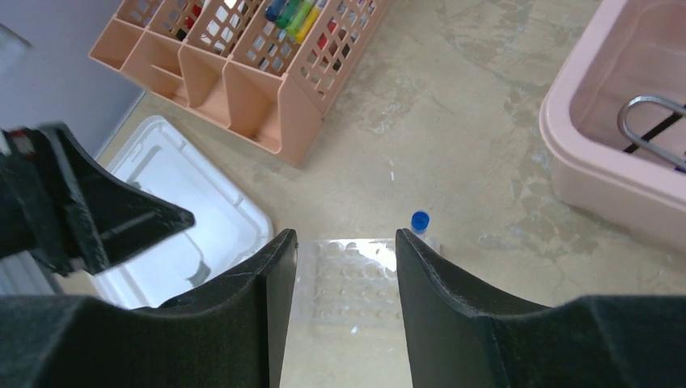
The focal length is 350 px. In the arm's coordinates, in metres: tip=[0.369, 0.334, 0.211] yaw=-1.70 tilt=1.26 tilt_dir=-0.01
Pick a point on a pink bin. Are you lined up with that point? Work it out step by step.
Pink bin: pixel (624, 64)
Spot straight below the gripper: (421, 284)
Error right in the image ≈ 0.197 m
Error up in the image ≈ 0.183 m
Image right, in the arm's axes = (cos(yaw), sin(yaw)) = (cos(-1.70), sin(-1.70)) = (-0.129, -0.992)
Image up, in the arm's axes = (-sin(yaw), cos(yaw)) = (0.992, -0.129)
Move = error right × image right + error up × image up = 0.197 × (-0.129, -0.992) + 0.183 × (0.992, -0.129) = (0.156, -0.219) m
New position = tip + move = (0.369, 0.334) + (0.156, -0.219) = (0.525, 0.115) m
Distance to move = √(0.156² + (-0.219)²) = 0.269 m
Lined up (within 0.02 m)? 0.269 ≥ 0.02, so no
